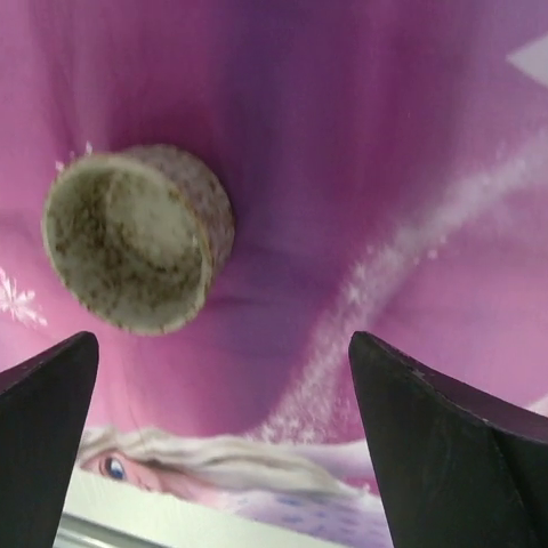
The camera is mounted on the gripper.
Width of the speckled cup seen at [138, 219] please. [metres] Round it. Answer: roughly 0.07 metres
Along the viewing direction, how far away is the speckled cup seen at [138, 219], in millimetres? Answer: roughly 197 millimetres
